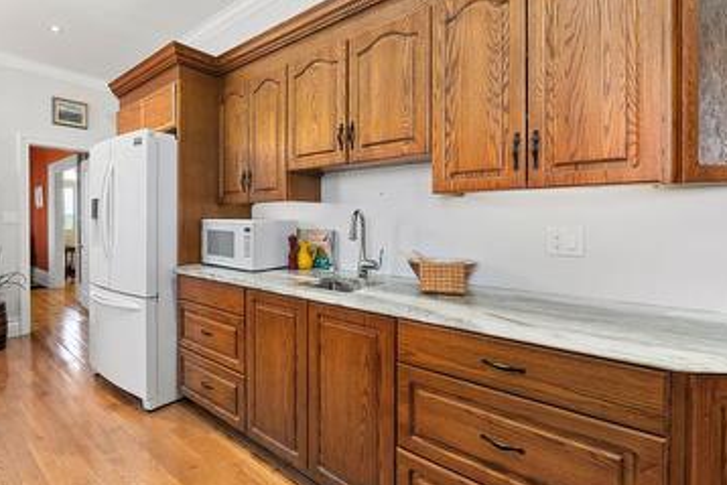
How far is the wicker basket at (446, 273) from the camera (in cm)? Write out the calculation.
Edge pixels: (408, 261), (476, 267)
Physical size ≈ 29.0 cm
Apparent size = √((476 − 408)² + (267 − 261)²) = 68 px
Focal length ≈ 420 px
Distance from the camera = focal length × physical size ÷ apparent size = 420 × 29.0 ÷ 68 = 179.1 cm
